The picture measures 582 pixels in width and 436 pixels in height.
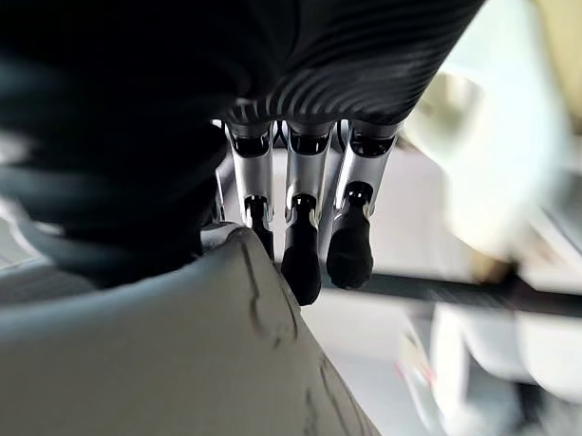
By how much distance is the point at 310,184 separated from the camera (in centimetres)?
13.1

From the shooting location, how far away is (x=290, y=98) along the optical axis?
0.063 m

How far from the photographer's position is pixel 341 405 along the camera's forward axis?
0.238ft

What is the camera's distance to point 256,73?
1.99 inches

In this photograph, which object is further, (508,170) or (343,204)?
(508,170)

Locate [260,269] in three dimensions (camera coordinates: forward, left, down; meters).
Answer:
(0.073, 0.008, 0.013)

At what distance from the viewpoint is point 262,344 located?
63 mm

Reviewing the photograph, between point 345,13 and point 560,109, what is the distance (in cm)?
21.3

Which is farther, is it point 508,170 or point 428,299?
point 428,299

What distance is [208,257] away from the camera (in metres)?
0.064

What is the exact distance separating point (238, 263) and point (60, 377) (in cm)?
3.8

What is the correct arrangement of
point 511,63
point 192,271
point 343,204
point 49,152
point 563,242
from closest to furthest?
point 49,152, point 192,271, point 343,204, point 511,63, point 563,242

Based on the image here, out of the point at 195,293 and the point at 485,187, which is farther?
the point at 485,187

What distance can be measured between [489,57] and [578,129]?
0.238 feet

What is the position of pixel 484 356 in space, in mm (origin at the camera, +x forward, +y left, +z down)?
(977, -661, 477)

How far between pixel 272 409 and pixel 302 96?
6.8 centimetres

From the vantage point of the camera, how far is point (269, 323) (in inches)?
2.58

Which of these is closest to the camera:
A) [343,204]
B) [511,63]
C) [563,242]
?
[343,204]

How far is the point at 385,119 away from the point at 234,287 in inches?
2.61

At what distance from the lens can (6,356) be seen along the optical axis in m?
0.035

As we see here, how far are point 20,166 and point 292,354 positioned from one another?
64mm

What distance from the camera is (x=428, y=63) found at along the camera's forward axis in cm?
6.3

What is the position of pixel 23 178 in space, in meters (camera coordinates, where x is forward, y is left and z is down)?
(0.040, 0.039, -0.006)
